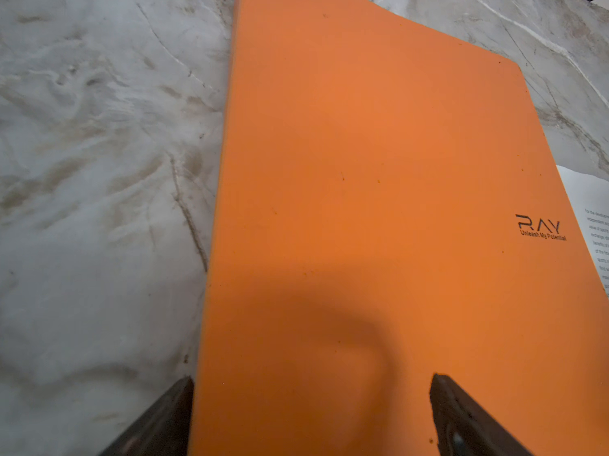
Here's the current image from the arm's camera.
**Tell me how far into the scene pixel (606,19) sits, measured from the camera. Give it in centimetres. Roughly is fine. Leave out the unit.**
35

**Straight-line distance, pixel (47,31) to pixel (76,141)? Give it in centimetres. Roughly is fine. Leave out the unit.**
6

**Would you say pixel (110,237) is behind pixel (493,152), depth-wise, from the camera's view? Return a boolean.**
False

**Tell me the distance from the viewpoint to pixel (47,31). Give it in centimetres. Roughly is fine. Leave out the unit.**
14

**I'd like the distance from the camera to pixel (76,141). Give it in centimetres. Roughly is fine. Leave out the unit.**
13

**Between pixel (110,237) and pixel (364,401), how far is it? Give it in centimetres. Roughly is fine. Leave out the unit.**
12

